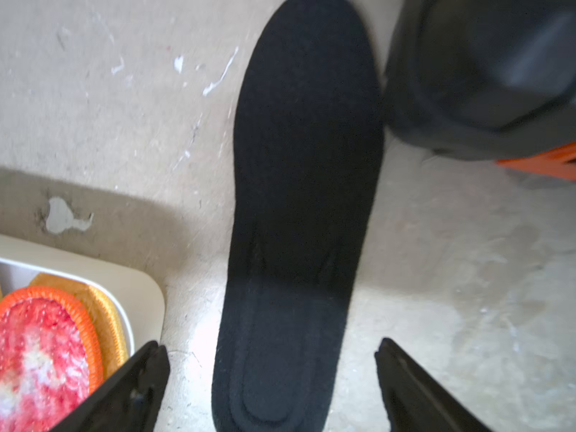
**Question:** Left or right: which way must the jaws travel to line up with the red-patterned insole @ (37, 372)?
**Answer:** Left

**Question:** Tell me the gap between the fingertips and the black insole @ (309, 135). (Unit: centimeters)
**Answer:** 9.9 cm

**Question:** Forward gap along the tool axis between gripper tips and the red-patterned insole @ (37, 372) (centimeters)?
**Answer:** 1.7 cm

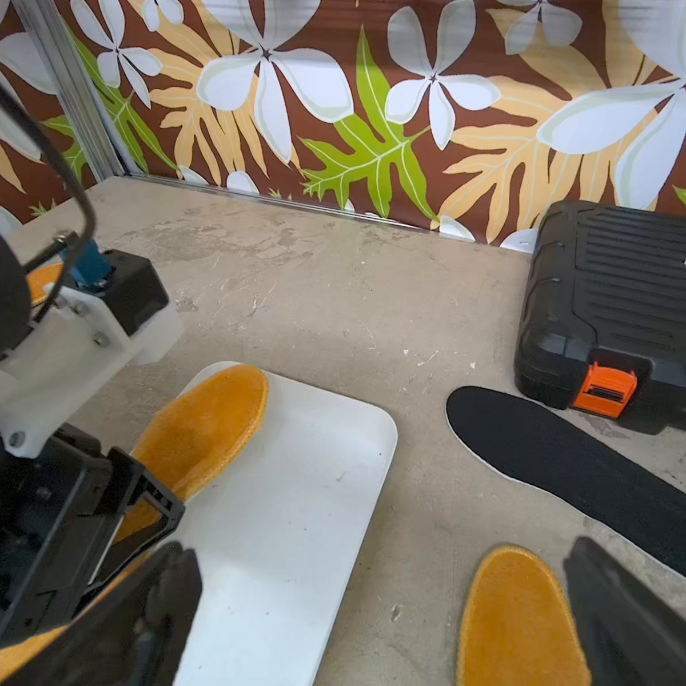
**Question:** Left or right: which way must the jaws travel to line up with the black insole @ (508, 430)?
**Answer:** Right

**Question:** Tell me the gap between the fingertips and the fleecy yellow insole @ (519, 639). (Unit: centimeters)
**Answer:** 21.6 cm

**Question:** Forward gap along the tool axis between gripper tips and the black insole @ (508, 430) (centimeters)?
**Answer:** 21.3 cm

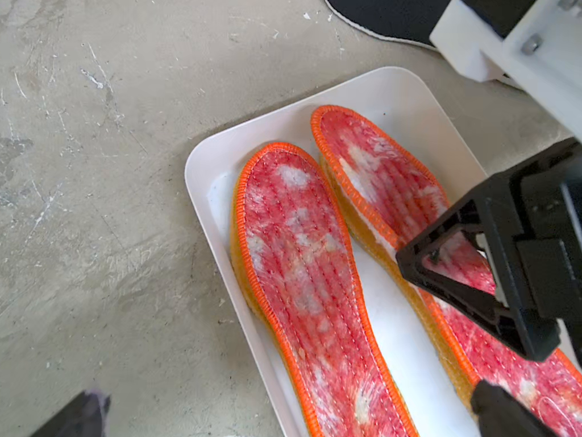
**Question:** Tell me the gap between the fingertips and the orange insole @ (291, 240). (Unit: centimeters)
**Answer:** 15.9 cm

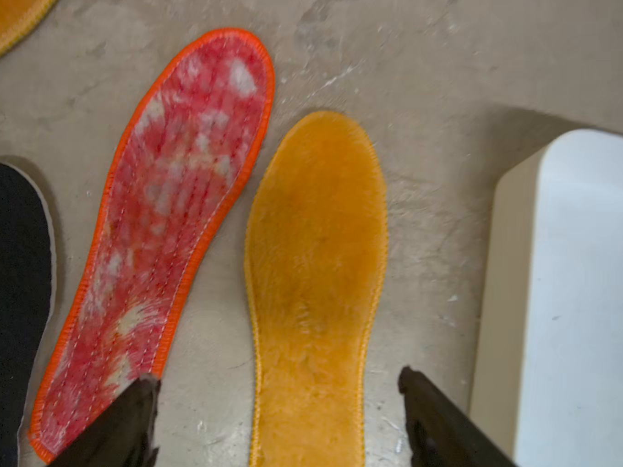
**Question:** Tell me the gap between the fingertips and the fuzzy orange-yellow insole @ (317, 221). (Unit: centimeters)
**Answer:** 9.3 cm

